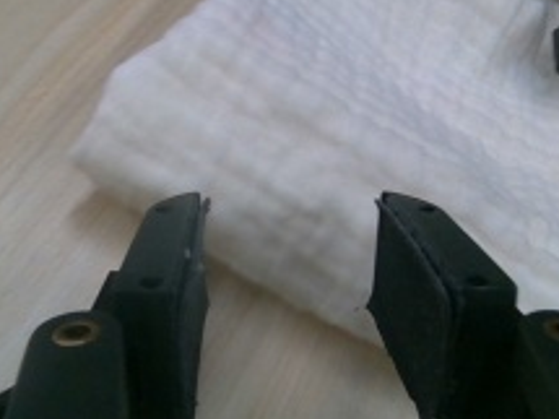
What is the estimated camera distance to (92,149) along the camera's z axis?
122 millimetres

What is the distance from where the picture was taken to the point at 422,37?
16.9 cm

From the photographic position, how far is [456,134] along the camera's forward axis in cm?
15.3

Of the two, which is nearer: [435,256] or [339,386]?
[435,256]

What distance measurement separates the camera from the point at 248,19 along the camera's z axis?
13.1cm

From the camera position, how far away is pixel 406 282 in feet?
0.285

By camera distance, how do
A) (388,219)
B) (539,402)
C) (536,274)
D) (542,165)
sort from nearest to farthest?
(539,402), (388,219), (536,274), (542,165)

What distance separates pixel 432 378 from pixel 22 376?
0.053 metres

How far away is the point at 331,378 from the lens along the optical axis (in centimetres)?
13.0

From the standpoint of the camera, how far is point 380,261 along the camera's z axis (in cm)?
9.8

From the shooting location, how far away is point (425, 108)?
0.155 meters

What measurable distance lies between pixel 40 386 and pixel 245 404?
0.224ft

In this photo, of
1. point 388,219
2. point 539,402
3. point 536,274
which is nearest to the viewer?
point 539,402

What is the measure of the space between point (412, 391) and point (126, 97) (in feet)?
0.251

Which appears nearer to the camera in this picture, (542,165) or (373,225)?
(373,225)

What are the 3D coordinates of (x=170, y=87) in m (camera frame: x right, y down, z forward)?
(-0.021, -0.024, 0.108)

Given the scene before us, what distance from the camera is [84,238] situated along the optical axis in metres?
0.125

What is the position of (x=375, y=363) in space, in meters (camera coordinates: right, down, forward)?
(0.022, 0.036, 0.135)

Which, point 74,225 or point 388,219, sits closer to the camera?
point 388,219

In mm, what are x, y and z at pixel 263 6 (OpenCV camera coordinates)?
(-4, -51, 140)

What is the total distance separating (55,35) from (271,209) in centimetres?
8.7

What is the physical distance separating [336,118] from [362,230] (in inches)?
1.06
